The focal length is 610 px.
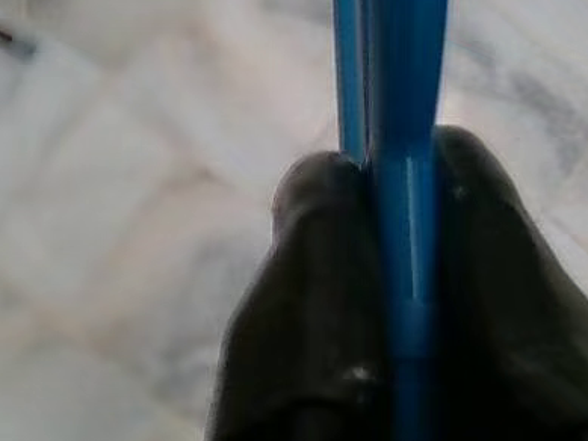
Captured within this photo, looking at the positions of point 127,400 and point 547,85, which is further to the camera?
point 547,85

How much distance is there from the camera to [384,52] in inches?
2.54

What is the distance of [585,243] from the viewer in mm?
715

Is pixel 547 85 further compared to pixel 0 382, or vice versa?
pixel 547 85

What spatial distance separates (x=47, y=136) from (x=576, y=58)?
2.263 feet

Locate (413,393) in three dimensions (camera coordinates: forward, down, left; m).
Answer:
(0.065, 0.018, -0.013)

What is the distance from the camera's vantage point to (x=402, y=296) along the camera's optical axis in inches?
2.64

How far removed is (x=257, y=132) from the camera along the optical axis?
76.0 cm

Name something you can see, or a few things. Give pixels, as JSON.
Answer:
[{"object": "blue hanger", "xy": [392, 27]}]

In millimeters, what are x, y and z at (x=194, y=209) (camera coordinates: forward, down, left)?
(724, -14, 115)

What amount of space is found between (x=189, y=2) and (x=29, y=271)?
0.409m

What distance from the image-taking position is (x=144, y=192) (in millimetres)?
732

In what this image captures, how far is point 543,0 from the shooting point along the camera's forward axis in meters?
0.828

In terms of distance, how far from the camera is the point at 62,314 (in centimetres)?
68.4

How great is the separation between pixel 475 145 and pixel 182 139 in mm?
701

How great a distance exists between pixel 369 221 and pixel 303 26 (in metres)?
0.790

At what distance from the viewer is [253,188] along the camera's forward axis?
73.3cm
